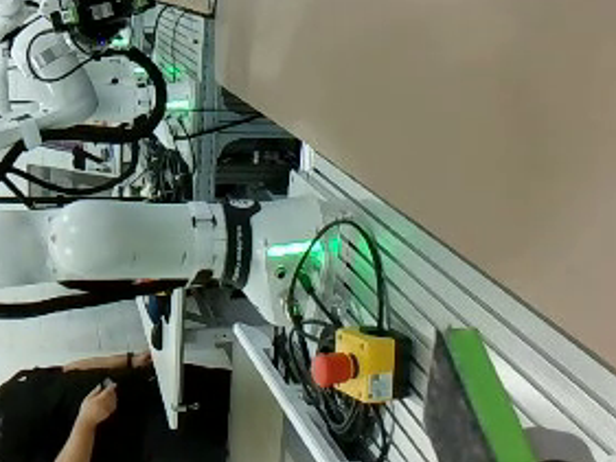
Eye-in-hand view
How far back from the lens is the point at x=428, y=329? A rough figure will do.
Answer: 0.86 metres.
How far is the point at x=577, y=316 from where the picture was taken? A rough figure will do.
Answer: 0.40 metres.
Camera-wise, the point at x=209, y=110 or the point at x=540, y=274, which is closer?
Answer: The point at x=540, y=274.
Could you work out the distance between the point at x=209, y=110 and the point at x=428, y=329? A rough figure will do.
Answer: 1.35 metres.
How far from the camera would you say the point at x=183, y=217 is? A rough figure will do.
Answer: 1.08 metres.
Find the distance between the point at x=540, y=274 and the point at x=577, y=316. A rough figure will do.
Answer: 0.04 metres.
Work out how far the point at x=226, y=156 is from the camera's viewpoint. A rough figure will do.
Answer: 2.13 metres.
